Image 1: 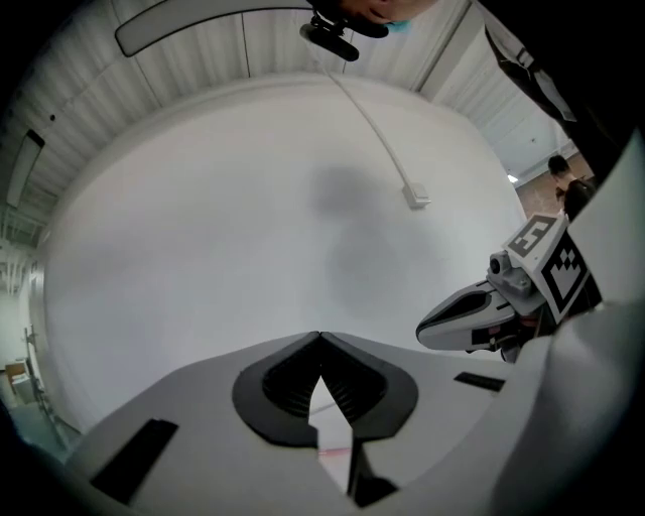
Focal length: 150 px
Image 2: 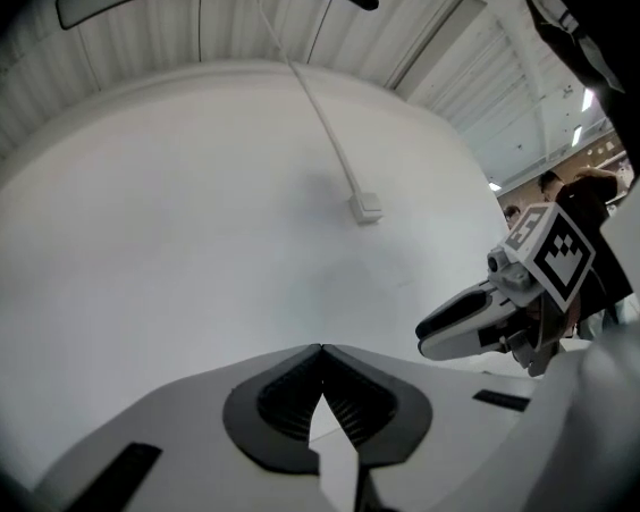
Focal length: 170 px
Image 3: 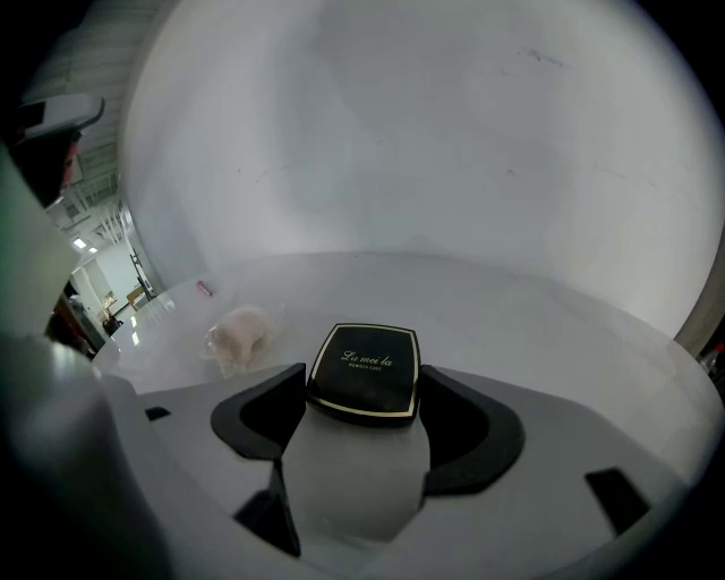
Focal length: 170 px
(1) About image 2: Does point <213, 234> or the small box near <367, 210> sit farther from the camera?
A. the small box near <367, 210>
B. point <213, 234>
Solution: A
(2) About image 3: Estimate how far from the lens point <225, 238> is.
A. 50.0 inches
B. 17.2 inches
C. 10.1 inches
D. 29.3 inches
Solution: B
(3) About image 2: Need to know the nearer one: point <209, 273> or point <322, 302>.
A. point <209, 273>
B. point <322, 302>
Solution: A
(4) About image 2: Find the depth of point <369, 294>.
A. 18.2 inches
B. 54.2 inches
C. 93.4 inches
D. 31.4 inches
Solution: A
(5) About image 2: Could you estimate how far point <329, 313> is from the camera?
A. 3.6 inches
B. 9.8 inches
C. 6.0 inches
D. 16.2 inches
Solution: D
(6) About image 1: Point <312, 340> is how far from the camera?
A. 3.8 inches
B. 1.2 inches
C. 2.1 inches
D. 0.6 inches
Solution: A
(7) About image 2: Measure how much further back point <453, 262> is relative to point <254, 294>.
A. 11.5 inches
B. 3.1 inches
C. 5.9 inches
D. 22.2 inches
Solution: A
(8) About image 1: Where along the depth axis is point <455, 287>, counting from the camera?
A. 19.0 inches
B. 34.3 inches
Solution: A
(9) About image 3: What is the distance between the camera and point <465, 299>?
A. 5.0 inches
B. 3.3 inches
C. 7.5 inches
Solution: C
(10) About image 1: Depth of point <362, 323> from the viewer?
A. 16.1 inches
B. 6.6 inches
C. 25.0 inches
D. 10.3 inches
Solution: A
